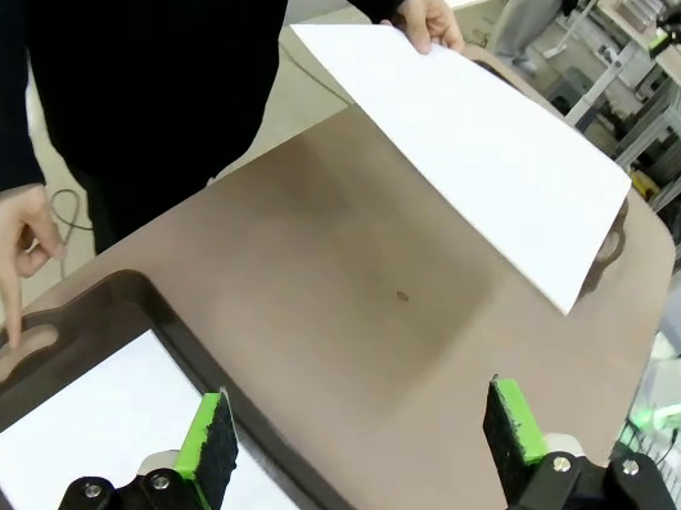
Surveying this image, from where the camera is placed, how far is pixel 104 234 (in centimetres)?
81.0

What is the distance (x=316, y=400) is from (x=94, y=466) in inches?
8.72

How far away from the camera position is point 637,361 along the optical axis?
59.8cm

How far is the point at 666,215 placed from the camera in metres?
1.936

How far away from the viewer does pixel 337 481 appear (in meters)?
0.406

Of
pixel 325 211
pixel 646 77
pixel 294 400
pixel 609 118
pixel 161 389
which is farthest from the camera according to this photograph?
pixel 646 77

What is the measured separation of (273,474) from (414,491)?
0.145m

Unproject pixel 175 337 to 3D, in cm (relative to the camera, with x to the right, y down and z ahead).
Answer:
(-15.5, 7.7, 41.3)

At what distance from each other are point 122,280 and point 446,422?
14.18 inches

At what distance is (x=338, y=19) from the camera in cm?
221.4

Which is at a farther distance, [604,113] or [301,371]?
[604,113]

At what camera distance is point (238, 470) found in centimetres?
37.8

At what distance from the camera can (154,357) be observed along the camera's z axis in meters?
0.403

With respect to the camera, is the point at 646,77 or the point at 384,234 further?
the point at 646,77

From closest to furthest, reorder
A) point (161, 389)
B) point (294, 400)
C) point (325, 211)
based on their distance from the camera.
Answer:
1. point (161, 389)
2. point (294, 400)
3. point (325, 211)

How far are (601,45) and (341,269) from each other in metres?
3.583

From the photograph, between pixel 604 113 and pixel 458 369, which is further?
pixel 604 113

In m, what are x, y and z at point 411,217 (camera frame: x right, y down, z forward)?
(0.091, -0.047, 0.584)

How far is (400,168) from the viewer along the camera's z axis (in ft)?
2.029

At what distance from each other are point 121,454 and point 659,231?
3.147 feet

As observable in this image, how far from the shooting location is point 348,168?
1.936 ft

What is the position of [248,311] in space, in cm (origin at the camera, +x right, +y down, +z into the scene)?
(-9.3, 5.7, 46.0)

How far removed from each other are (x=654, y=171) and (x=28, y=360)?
2.704 metres
